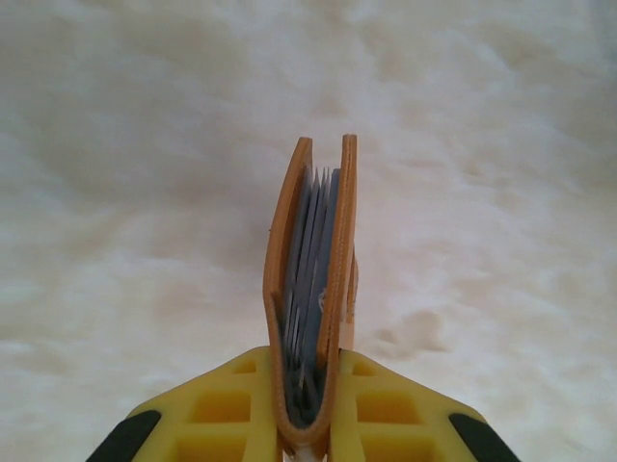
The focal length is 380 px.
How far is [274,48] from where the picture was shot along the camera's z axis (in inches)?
8.92

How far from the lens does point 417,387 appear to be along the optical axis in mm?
73

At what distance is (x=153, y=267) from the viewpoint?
0.21 m

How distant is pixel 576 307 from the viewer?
0.790ft

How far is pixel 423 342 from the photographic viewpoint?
0.747ft

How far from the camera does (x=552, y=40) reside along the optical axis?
0.25 m

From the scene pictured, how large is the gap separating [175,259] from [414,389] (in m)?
0.17

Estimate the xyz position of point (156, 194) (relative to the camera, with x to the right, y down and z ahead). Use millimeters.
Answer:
(-82, -22, 214)

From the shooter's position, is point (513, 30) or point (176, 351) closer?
point (176, 351)

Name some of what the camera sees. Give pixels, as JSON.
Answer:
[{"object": "card holder", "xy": [339, 231]}]

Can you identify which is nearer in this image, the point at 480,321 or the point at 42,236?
the point at 42,236

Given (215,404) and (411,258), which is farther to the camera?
(411,258)

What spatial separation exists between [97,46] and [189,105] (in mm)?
61

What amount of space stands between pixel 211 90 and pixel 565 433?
303 millimetres

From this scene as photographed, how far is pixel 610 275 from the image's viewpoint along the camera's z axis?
0.24m

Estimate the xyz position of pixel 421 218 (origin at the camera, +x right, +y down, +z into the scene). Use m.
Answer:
(0.073, -0.010, 0.232)

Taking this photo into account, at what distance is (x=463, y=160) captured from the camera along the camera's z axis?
0.24 m

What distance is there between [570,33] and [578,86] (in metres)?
0.04
